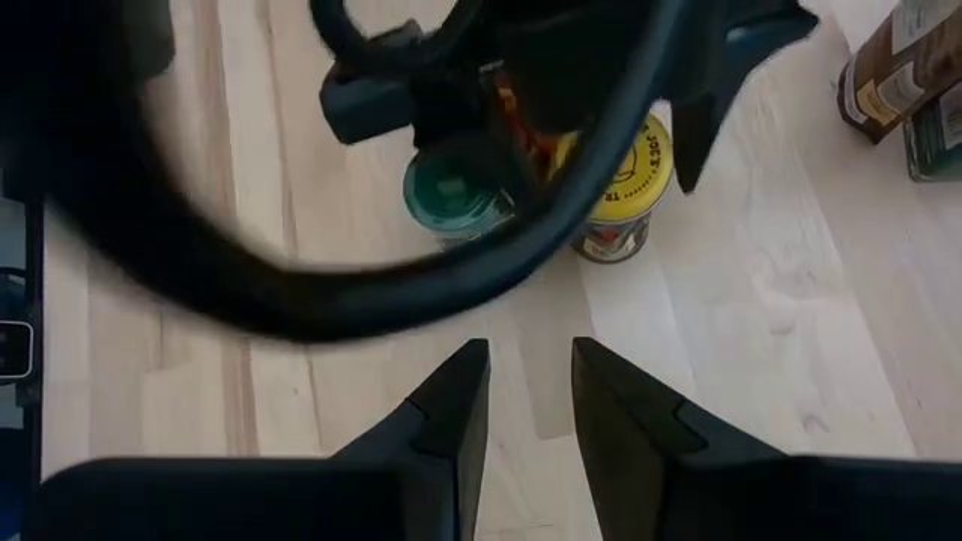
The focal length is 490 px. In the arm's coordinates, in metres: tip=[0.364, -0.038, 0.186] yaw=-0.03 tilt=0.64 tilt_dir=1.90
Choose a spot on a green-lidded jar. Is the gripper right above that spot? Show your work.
Green-lidded jar: pixel (456, 200)
Where the gripper would land: (583, 375)
Gap right in the image ≈ -0.045 m
Gap up in the image ≈ 0.072 m
Image right, in the arm's axes = (cos(yaw), sin(yaw)) = (cos(-0.03), sin(-0.03)) = (1.000, -0.030)
Image up, in the arm's axes = (-sin(yaw), cos(yaw)) = (0.030, 1.000)
Move = gap right × image right + gap up × image up = -0.045 × (1.000, -0.030) + 0.072 × (0.030, 1.000) = (-0.043, 0.073) m
New position = tip + move = (0.364, -0.038) + (-0.043, 0.073) = (0.321, 0.035) m
Distance to move = √((-0.043)² + 0.073²) = 0.085 m
Lined up (within 0.02 m)? 0.085 ≥ 0.02, so no
